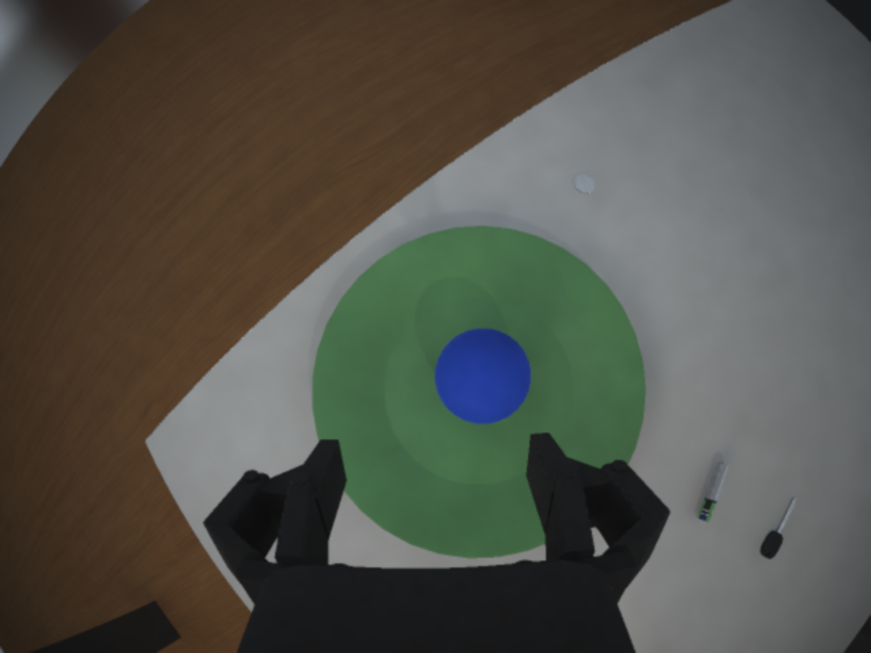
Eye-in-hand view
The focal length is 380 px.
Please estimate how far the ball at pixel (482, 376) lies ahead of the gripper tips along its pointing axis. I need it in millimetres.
roughly 79 mm
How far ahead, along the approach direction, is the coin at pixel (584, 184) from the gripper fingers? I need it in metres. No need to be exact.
roughly 0.20 m
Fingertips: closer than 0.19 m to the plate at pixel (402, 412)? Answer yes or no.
yes
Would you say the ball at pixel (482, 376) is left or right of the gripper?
right
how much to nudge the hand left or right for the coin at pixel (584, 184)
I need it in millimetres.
120 mm to the right
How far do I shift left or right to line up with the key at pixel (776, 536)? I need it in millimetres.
284 mm to the right
